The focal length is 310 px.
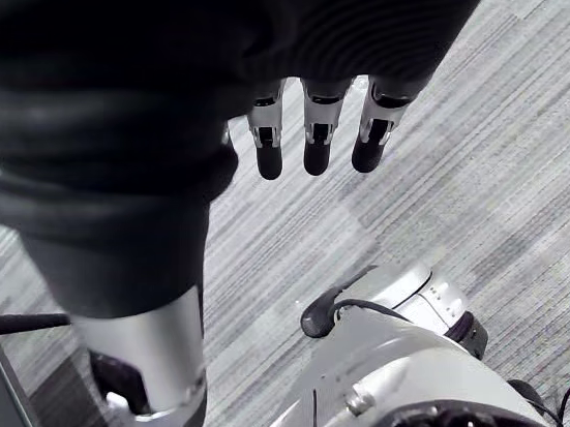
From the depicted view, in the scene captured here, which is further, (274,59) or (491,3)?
(491,3)

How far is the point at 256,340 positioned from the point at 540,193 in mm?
569

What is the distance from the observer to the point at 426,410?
0.303 ft

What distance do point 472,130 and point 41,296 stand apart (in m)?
1.073

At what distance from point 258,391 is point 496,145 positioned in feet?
2.062

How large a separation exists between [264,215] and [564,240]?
20.44 inches

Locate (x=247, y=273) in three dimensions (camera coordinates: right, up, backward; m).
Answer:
(-0.079, -0.126, -0.655)

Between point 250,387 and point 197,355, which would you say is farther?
point 250,387

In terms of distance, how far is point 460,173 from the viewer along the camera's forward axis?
0.538 meters

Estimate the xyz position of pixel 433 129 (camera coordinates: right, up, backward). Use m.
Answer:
(0.270, 0.152, -0.563)

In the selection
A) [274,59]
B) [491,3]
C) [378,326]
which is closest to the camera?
[274,59]

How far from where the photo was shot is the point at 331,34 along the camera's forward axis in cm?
6.4

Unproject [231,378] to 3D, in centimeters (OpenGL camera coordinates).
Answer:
(-11.0, -33.7, -63.2)

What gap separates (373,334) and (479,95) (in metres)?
0.550

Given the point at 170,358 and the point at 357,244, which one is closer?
the point at 170,358

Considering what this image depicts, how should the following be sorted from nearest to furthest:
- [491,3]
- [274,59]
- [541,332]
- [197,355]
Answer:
1. [274,59]
2. [197,355]
3. [541,332]
4. [491,3]

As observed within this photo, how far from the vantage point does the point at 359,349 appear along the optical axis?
5.89 inches

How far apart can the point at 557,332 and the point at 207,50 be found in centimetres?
63.7

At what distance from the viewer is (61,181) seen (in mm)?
50

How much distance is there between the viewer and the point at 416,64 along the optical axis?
79mm

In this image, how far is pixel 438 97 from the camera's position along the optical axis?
1.862 ft

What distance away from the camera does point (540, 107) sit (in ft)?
1.668

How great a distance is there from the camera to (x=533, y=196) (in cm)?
49.7
